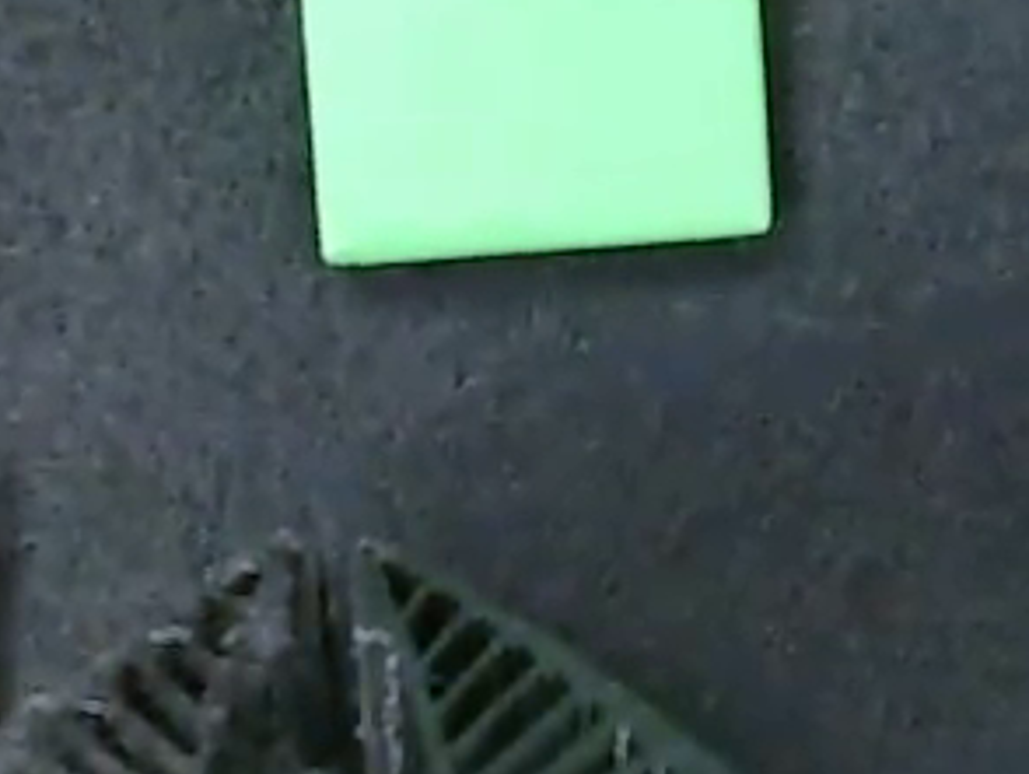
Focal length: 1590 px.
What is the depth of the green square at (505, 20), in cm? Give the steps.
Physical span ≈ 3.6 cm
Opposite edges: (302, 34), (760, 4)
Span in pixels = √((760 - 302)² + (34 - 4)²) = 459 px
Distance from the camera = focal length · physical span / span in pixels = 1590 · 3.6 / 459 = 12.5 cm
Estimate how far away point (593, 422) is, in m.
0.135
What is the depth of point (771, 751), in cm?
13.6
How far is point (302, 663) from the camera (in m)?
0.121
